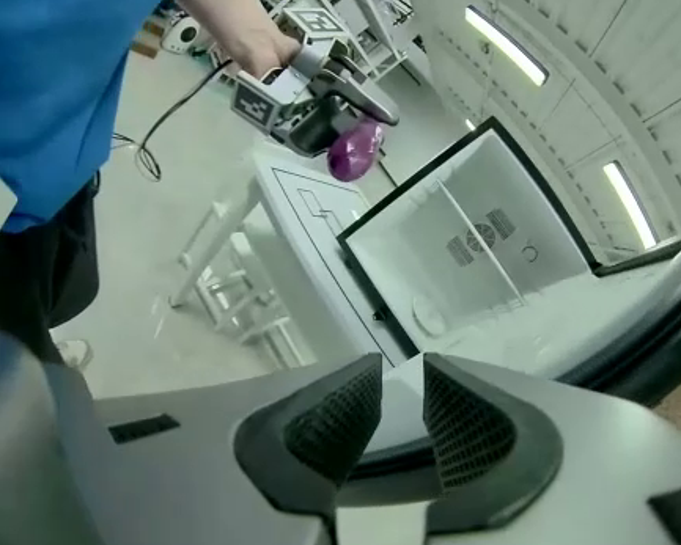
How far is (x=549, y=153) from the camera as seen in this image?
239.2cm

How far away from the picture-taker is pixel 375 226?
0.540 metres

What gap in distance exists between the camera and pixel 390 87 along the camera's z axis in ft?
15.710

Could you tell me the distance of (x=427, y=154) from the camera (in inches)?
193.67

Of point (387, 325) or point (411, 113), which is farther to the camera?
point (411, 113)

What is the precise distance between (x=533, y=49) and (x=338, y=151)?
298.3cm

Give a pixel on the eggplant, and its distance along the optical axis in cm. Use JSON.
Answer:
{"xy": [354, 151], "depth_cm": 21.7}

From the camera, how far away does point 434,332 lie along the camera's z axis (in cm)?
58.1

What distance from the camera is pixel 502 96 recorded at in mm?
2504

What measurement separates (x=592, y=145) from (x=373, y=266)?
3051 millimetres

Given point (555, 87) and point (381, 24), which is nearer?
point (555, 87)

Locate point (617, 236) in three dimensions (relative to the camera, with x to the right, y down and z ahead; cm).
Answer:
(373.4, -37.3, 184.1)

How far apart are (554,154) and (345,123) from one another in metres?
4.009

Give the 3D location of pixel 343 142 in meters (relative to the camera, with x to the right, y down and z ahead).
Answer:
(-0.002, -0.133, 0.224)

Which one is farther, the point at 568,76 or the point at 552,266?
the point at 568,76

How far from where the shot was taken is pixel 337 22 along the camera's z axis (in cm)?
20.0

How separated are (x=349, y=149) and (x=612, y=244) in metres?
4.375

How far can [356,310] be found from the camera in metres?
0.515
